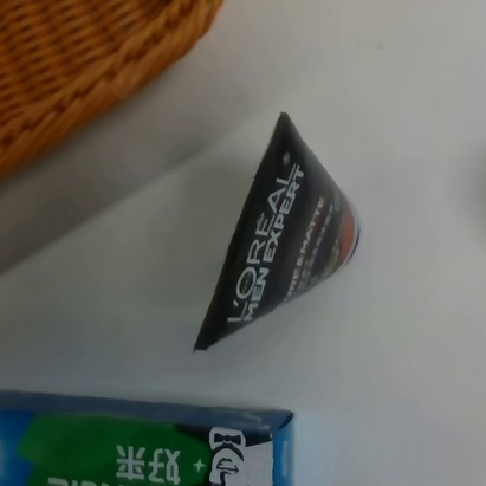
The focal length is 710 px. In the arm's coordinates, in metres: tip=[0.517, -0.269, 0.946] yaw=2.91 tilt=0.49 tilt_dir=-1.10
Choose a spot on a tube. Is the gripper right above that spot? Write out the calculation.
Tube: pixel (283, 233)
Spot straight below the gripper: (397, 331)
Gap right in the picture ≈ -0.028 m
Gap up in the picture ≈ 0.043 m
Picture right, in the arm's axes = (cos(yaw), sin(yaw)) = (cos(2.91), sin(2.91)) = (-0.973, 0.230)
Picture up, in the arm's axes = (-sin(yaw), cos(yaw)) = (-0.230, -0.973)
Move = gap right × picture right + gap up × picture up = -0.028 × (-0.973, 0.230) + 0.043 × (-0.230, -0.973) = (0.017, -0.048) m
Goal = tip + move = (0.517, -0.269) + (0.017, -0.048) = (0.534, -0.317) m
Length of the move = √(0.017² + (-0.048)²) = 0.051 m
Lined up (within 0.02 m)? 0.051 ≥ 0.02, so no
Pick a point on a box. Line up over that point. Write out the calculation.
Box: pixel (94, 480)
Spot straight below the gripper: (397, 331)
Gap right in the picture ≈ -0.135 m
Gap up in the picture ≈ -0.070 m
Picture right, in the arm's axes = (cos(yaw), sin(yaw)) = (cos(2.91), sin(2.91)) = (-0.973, 0.230)
Picture up, in the arm's axes = (-sin(yaw), cos(yaw)) = (-0.230, -0.973)
Move = gap right × picture right + gap up × picture up = -0.135 × (-0.973, 0.230) + (-0.070) × (-0.230, -0.973) = (0.147, 0.037) m
Goal = tip + move = (0.517, -0.269) + (0.147, 0.037) = (0.664, -0.232) m
Length of the move = √(0.147² + 0.037²) = 0.152 m
Lined up before moving (within 0.02 m)? 0.152 ≥ 0.02, so no
